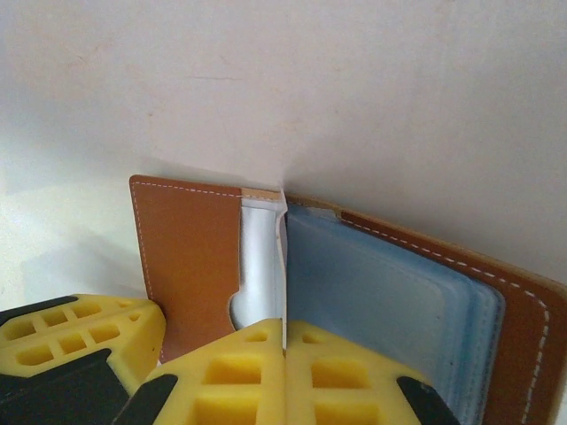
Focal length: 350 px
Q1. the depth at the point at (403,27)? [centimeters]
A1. ~8.9 cm.

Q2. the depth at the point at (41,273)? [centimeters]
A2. ~25.4 cm.

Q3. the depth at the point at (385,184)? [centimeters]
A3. ~10.2 cm.

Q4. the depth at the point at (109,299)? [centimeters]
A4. ~16.3 cm.

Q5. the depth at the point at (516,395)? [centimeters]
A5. ~8.2 cm.

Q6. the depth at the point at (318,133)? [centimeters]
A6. ~10.9 cm.

